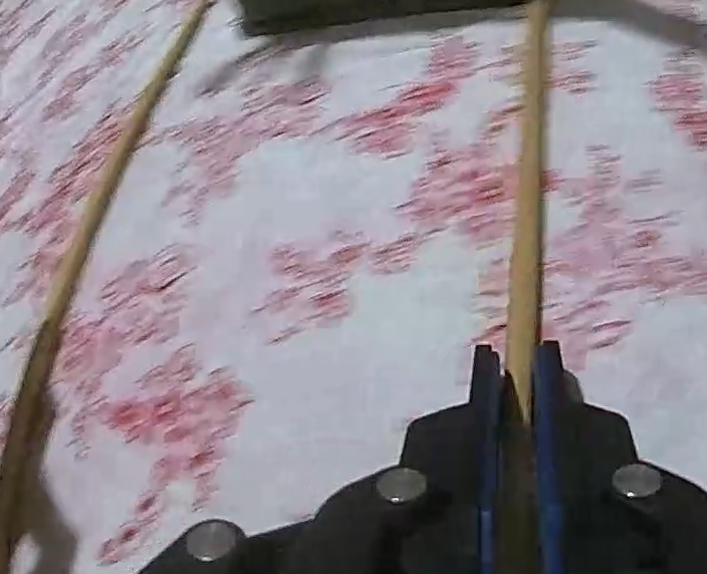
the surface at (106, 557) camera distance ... 0.14 m.
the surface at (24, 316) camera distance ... 0.20 m.
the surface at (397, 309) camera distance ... 0.15 m.
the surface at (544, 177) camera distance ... 0.16 m.
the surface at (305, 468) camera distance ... 0.14 m.
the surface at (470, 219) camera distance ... 0.16 m.
